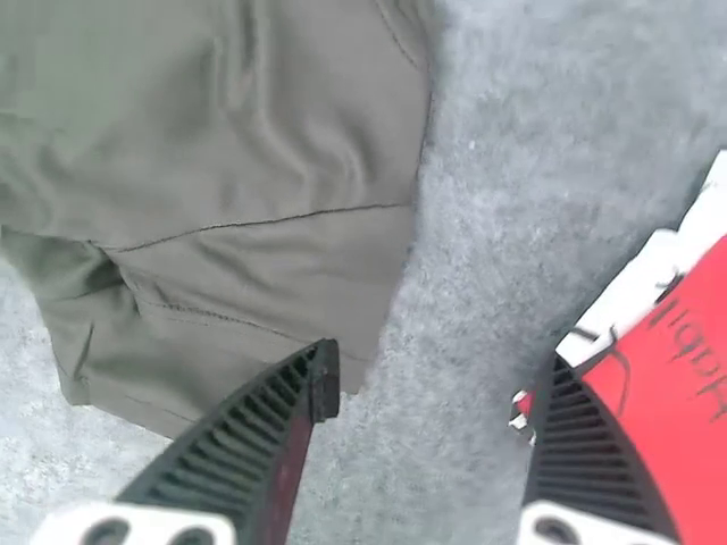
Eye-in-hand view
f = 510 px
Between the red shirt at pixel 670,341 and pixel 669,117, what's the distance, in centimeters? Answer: 10.5 cm
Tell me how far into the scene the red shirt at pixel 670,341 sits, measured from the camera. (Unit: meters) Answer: 0.224 m
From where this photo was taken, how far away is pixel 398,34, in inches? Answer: 9.0 in
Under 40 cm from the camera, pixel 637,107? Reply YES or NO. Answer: YES
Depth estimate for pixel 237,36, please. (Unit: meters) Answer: 0.225 m
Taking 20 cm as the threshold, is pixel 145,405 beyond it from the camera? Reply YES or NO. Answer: YES
